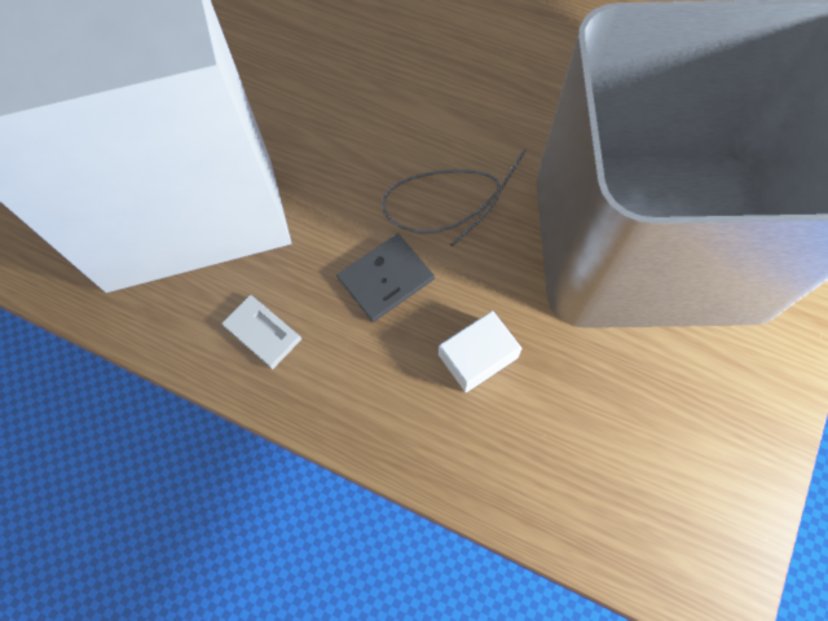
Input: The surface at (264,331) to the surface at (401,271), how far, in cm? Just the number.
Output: 14
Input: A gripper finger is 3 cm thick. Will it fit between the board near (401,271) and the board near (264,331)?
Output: Yes
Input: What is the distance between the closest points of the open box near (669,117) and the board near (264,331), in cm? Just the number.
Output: 24
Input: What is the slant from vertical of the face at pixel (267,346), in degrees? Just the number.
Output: 90
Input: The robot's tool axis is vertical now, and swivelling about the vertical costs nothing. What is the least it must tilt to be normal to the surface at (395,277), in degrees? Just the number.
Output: 0
